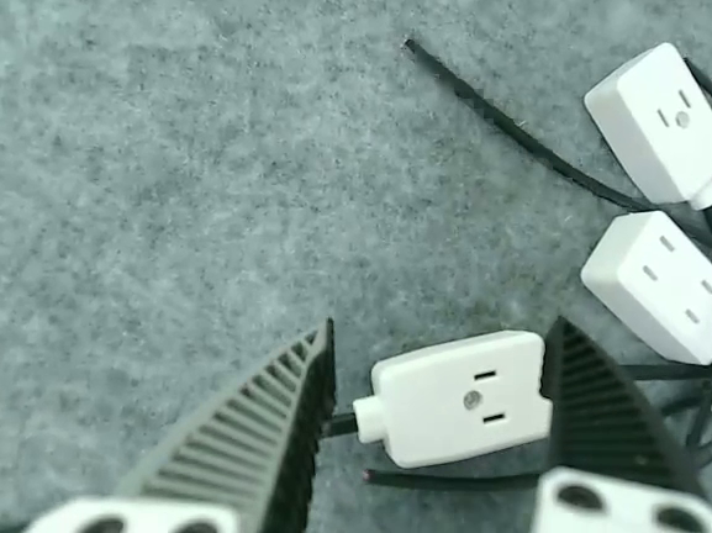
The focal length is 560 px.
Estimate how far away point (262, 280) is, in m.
0.139
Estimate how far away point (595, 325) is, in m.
0.161
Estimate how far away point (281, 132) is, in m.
0.139
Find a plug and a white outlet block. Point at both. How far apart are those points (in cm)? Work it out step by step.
Plug: at (648, 107), depth ~ 14.6 cm
White outlet block: at (645, 270), depth ~ 15.0 cm
Gap across the image ~ 4.2 cm
Depth gap = 15.0 - 14.6 = 0.4 cm
Straight-line distance = sqrt(gap across the image**2 + depth gap**2) = sqrt(4.2**2 + 0.4**2) = 4.2 cm
